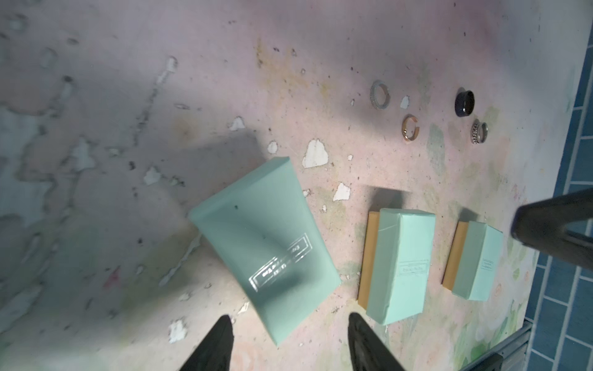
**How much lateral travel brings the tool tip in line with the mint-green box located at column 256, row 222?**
left: 1.5 cm

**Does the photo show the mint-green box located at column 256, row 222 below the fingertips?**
no

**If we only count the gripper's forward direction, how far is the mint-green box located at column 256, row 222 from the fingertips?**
about 1.6 cm

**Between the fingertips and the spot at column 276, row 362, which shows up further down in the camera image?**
the spot at column 276, row 362

